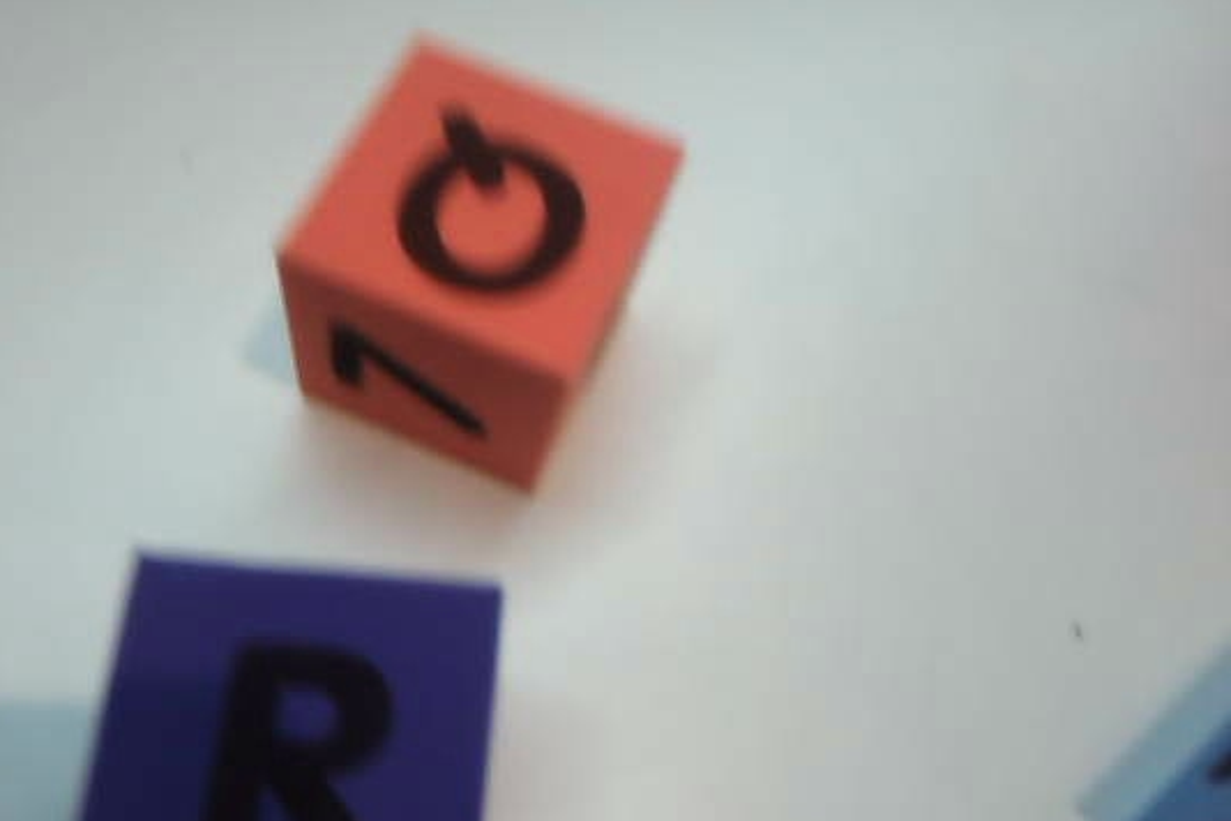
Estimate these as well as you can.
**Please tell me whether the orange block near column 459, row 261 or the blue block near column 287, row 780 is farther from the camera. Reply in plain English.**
The orange block is farther.

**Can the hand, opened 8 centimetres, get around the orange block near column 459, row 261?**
yes

